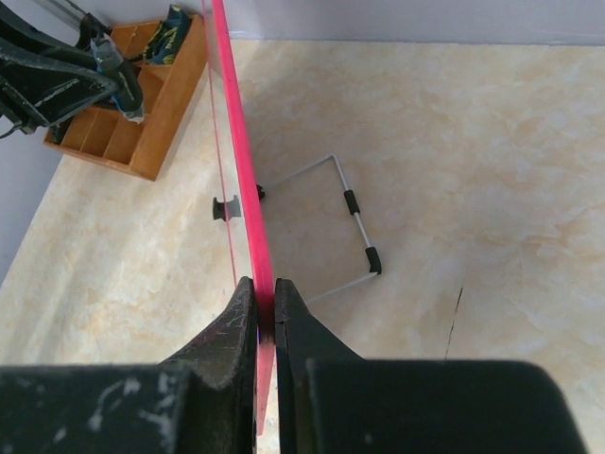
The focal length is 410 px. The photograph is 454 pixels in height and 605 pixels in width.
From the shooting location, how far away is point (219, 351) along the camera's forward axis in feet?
0.265

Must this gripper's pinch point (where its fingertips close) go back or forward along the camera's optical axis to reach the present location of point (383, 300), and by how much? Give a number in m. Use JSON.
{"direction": "forward", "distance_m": 0.236}

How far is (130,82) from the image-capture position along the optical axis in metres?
0.368

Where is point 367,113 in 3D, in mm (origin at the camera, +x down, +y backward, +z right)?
(-125, -457, 71)

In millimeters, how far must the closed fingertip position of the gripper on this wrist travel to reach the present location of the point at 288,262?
304

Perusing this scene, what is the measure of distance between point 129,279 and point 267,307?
1.791ft

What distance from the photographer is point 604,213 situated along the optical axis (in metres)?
0.315

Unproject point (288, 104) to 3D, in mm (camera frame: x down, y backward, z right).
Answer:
(-157, -525, -18)

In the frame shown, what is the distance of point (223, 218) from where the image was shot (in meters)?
0.524

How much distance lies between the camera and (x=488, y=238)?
353 millimetres

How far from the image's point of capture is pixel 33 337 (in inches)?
27.19

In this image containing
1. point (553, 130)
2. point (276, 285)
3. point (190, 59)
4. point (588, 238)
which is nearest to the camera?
point (276, 285)

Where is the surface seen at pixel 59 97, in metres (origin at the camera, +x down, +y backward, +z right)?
(-0.117, -0.359, -0.221)

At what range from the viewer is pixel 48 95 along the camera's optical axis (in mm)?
353

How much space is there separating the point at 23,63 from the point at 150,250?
312 mm

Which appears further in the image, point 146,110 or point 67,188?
point 67,188

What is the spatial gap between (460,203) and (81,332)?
0.575m

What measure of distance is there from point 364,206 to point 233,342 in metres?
0.351

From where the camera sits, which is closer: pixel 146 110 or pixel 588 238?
pixel 588 238

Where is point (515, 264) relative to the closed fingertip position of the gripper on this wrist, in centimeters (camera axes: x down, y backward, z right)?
(0.9, -18.7, 18.3)

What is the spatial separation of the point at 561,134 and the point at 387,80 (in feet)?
0.606

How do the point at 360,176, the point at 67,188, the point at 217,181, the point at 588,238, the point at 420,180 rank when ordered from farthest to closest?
1. the point at 67,188
2. the point at 217,181
3. the point at 360,176
4. the point at 420,180
5. the point at 588,238

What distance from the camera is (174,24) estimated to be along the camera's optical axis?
2.062 ft

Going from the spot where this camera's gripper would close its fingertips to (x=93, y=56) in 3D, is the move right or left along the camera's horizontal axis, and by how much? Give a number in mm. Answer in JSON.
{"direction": "left", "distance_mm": 176}

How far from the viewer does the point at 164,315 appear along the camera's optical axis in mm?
531

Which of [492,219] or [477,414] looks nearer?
[477,414]

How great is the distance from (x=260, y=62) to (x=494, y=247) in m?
0.406
